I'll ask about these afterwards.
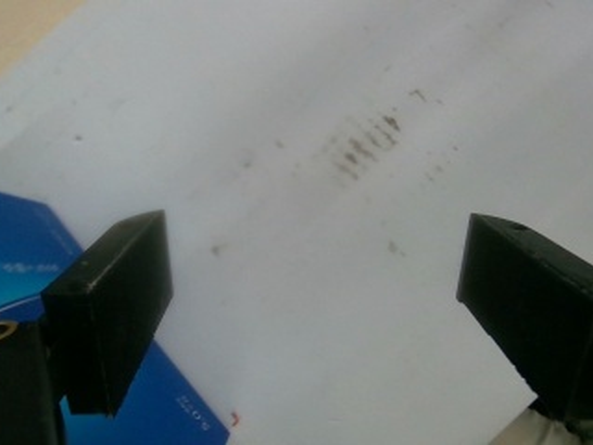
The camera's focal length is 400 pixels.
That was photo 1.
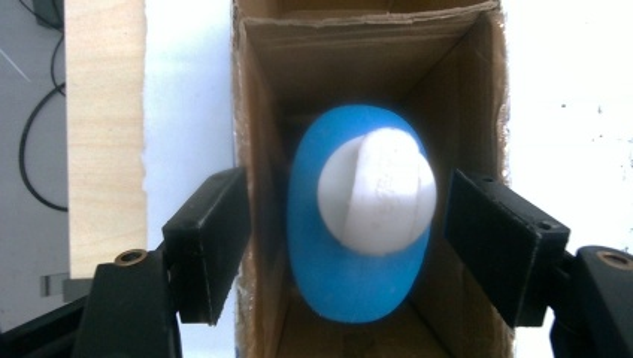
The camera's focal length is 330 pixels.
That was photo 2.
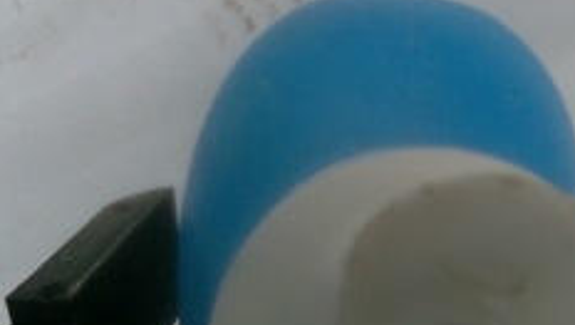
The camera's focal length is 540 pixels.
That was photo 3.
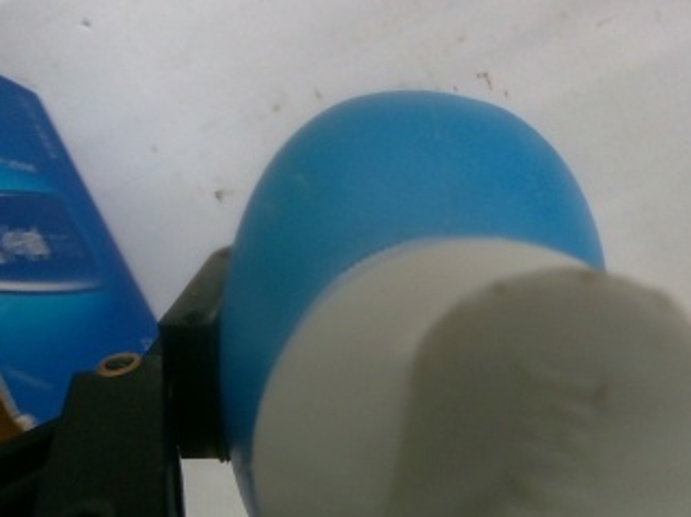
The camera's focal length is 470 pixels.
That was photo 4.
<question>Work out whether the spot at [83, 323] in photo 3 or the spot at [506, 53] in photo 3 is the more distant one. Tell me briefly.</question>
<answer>The spot at [506, 53] in photo 3 is the more distant one.</answer>
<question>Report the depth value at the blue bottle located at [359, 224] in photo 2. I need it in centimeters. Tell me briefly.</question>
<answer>It's about 8.3 cm away.</answer>
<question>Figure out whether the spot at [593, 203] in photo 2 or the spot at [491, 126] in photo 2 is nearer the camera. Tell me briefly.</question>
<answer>Should be the spot at [491, 126] in photo 2.</answer>
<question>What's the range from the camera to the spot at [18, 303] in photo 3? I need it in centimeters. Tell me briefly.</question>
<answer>The spot at [18, 303] in photo 3 sits about 6.9 cm away.</answer>
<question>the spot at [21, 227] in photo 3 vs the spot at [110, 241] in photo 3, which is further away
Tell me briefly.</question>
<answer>The farther one is the spot at [21, 227] in photo 3.</answer>
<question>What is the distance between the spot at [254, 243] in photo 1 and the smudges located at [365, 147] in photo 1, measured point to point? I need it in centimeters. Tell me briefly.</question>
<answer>That's roughly 12.2 cm.</answer>
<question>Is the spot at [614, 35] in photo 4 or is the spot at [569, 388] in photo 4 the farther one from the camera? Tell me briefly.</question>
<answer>That's the spot at [614, 35] in photo 4.</answer>
